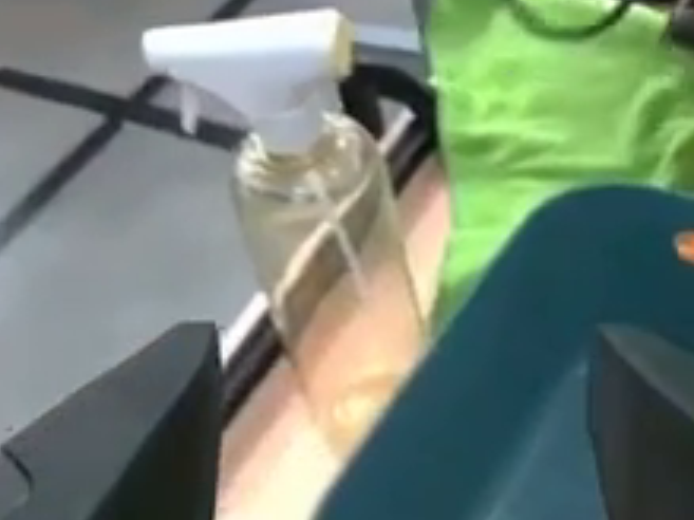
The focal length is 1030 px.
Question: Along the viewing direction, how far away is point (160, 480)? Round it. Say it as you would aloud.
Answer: three inches

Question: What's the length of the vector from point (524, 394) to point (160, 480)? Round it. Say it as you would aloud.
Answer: twenty inches

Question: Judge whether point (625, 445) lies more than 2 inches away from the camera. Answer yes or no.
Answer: yes

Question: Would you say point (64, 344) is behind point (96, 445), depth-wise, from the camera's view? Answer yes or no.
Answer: yes

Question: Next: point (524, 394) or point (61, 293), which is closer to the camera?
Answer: point (524, 394)

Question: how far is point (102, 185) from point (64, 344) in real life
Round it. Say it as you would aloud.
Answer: eighteen inches

